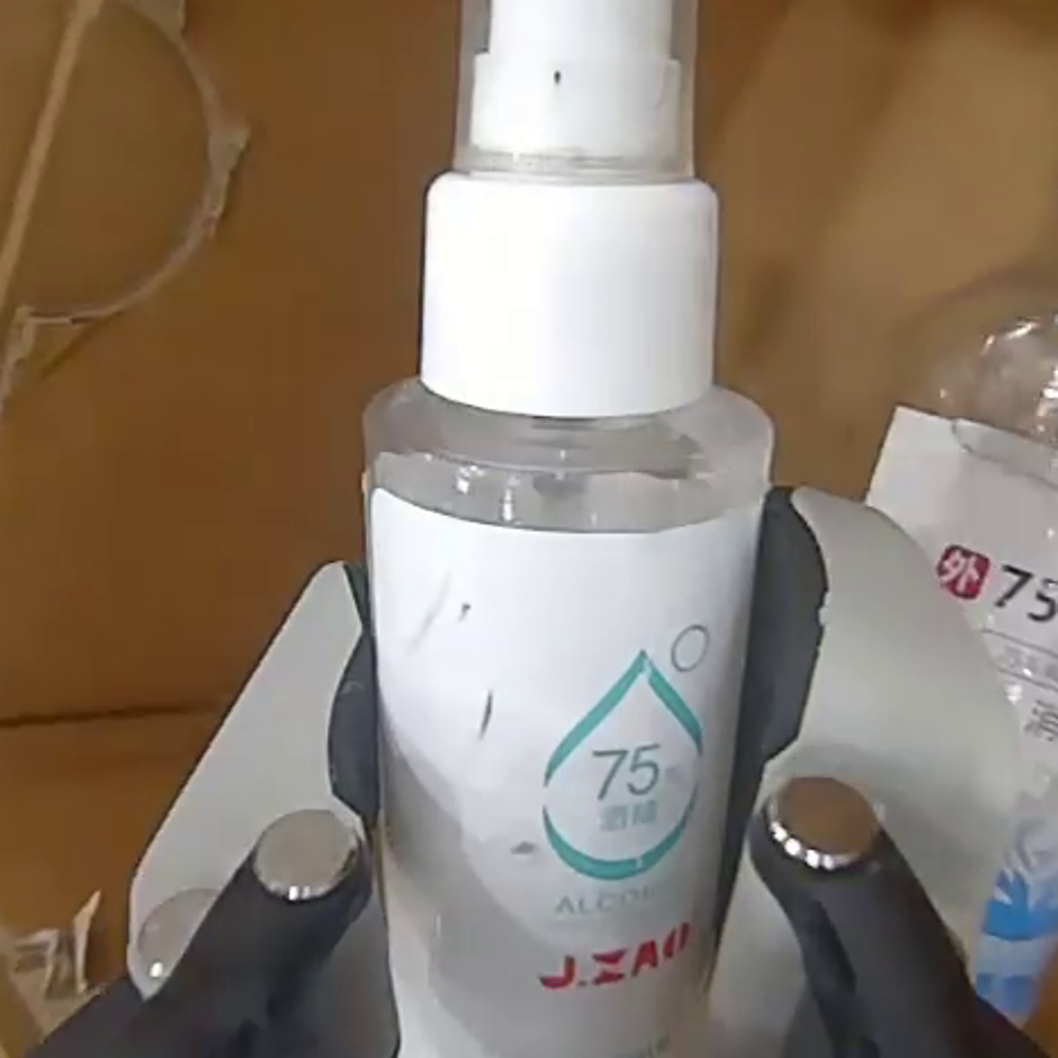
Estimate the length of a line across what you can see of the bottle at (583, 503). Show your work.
Physical size ≈ 3.7 cm
Edge pixels: (369, 503), (760, 503)
Size in the image = 760 − 369 = 391 px
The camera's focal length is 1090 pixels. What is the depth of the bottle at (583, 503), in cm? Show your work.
Depth = focal length × physical size / size in the image = 1090 × 3.7 / 391 = 10.3 cm
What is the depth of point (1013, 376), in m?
0.17
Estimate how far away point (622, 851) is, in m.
0.11
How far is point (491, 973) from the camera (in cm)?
11.5
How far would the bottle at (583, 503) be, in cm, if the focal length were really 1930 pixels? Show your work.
Depth = focal length × physical size / size in the image = 1930 × 3.7 / 391 = 18.3 cm
